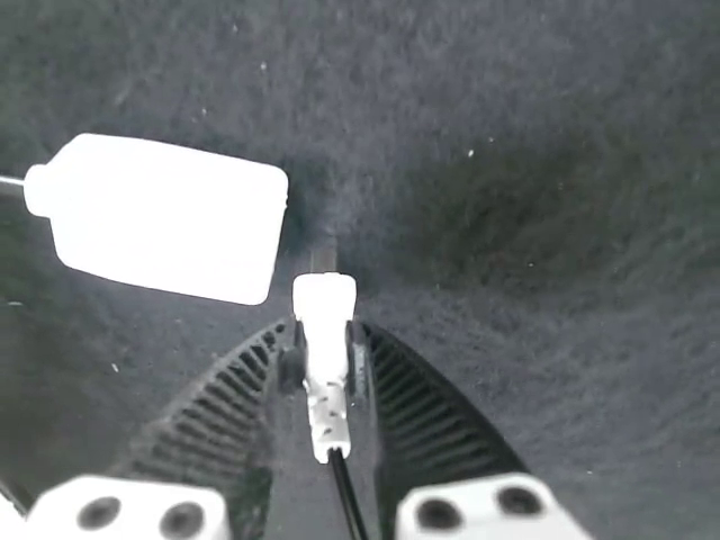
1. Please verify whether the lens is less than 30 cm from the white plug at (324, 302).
yes
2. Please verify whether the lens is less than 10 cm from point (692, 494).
no
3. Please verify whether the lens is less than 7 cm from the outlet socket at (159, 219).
no
